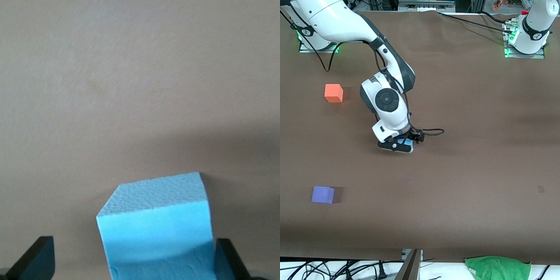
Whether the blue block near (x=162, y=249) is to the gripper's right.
Yes.
